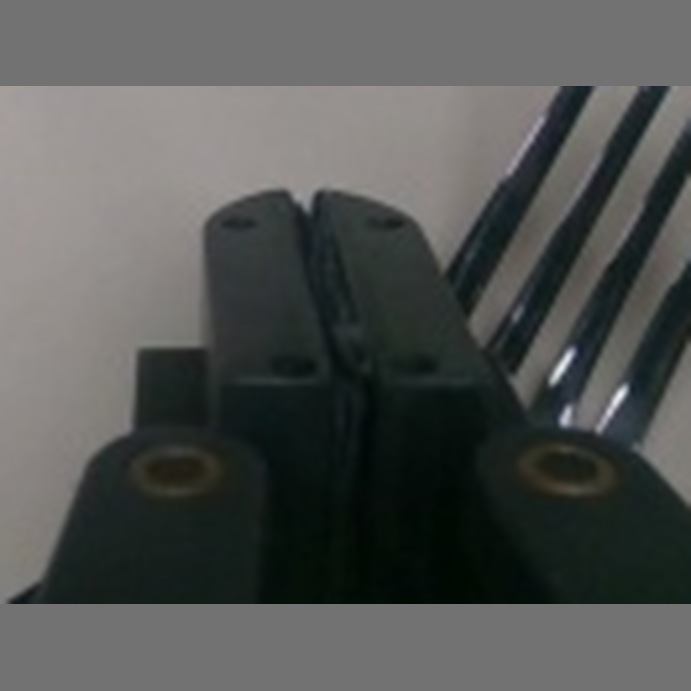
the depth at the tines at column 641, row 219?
11.9 centimeters
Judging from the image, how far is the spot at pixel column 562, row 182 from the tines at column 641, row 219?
0.9 centimeters
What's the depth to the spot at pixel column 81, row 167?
12.2 centimeters
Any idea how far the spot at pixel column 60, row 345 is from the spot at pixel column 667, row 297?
6.3 centimeters
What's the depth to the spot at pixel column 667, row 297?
12.2 centimeters
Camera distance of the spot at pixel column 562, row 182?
11.9 centimeters
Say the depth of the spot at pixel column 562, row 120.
12.7 centimeters
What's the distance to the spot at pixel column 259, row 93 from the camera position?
12.5 centimeters
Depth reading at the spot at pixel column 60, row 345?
11.8 centimeters
